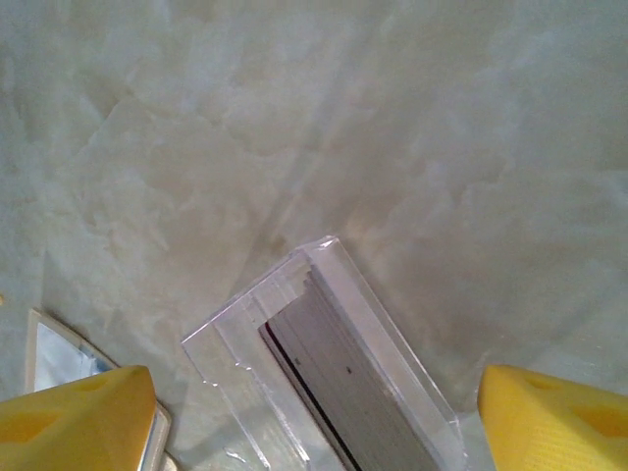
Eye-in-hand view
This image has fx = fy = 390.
**Find the depth of the point at column 535, row 104.
[1] 9.6 centimetres
[2] 13.8 centimetres**
[2] 13.8 centimetres

**The point at column 501, row 449 — depth?
[1] 8.5 centimetres
[2] 6.0 centimetres**
[1] 8.5 centimetres

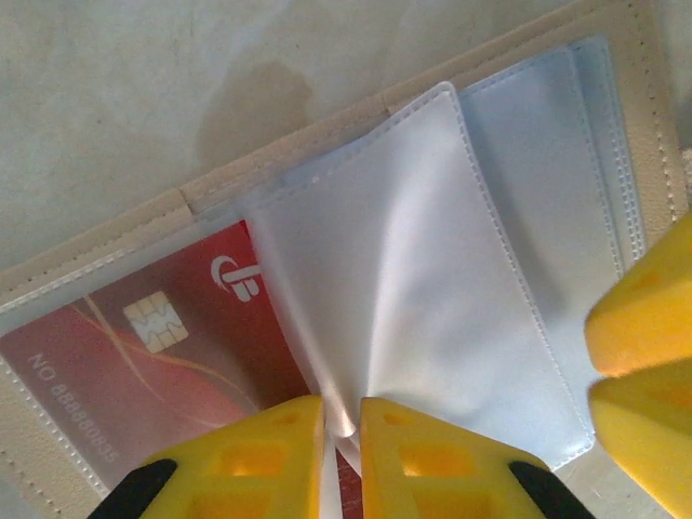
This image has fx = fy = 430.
**Find the depth of the point at column 364, row 121.
[1] 2.7 centimetres
[2] 5.8 centimetres
[3] 8.7 centimetres
[4] 3.9 centimetres**
[3] 8.7 centimetres

**The point at column 58, row 366 — depth?
[1] 17.7 centimetres
[2] 8.8 centimetres
[3] 12.4 centimetres
[4] 6.2 centimetres**
[2] 8.8 centimetres

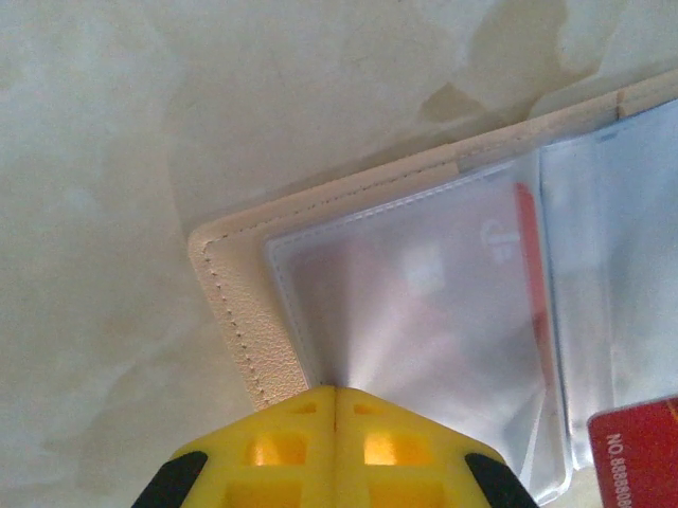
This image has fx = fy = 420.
**Find the depth of the point at column 244, row 60.
[1] 3.5 centimetres
[2] 7.6 centimetres
[3] 1.7 centimetres**
[2] 7.6 centimetres

**The point at column 85, row 199 — depth?
[1] 7.5 centimetres
[2] 3.4 centimetres
[3] 2.3 centimetres
[4] 5.1 centimetres**
[1] 7.5 centimetres

